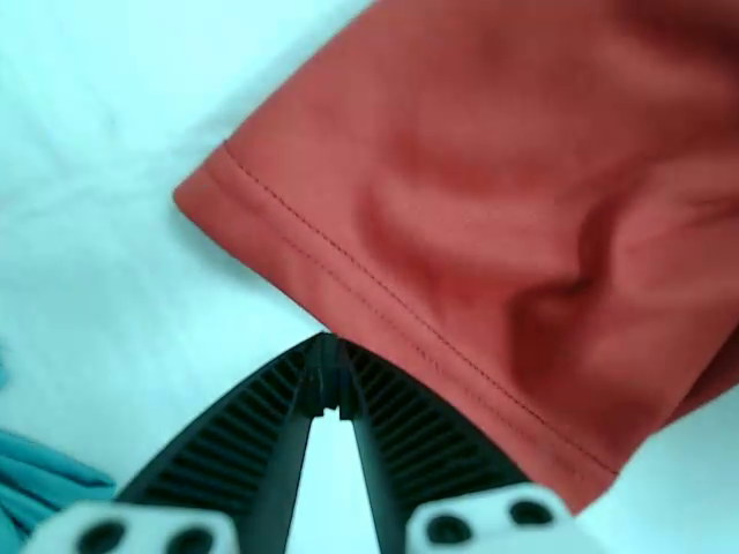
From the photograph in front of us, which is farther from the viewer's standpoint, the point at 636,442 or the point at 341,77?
the point at 636,442

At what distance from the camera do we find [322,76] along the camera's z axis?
0.129 metres

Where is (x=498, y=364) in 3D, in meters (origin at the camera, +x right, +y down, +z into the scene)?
(0.040, 0.027, 0.165)

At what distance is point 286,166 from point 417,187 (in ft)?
0.116

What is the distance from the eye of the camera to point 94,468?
178 mm

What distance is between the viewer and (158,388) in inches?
6.54

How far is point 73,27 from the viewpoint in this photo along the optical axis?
127mm

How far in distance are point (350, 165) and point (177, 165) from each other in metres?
0.046

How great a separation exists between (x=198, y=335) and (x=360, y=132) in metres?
0.078

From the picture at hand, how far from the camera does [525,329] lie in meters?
0.160

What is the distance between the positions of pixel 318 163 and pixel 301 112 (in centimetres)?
1.3

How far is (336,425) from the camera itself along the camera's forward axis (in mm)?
172

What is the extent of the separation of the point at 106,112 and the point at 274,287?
6.3 cm

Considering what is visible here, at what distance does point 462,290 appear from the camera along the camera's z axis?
154 mm

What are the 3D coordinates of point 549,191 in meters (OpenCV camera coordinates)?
(0.049, -0.024, 0.143)

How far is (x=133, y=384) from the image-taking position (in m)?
0.166

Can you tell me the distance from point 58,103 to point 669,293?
0.172 meters

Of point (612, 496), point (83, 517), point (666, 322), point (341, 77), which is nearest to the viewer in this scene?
point (83, 517)

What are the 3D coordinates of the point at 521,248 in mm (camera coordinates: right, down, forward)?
(43, -8, 148)

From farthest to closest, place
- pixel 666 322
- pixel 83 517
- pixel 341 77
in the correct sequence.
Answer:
pixel 666 322
pixel 341 77
pixel 83 517

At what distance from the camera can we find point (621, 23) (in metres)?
0.126

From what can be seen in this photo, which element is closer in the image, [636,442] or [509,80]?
[509,80]

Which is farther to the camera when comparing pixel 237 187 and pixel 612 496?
pixel 612 496
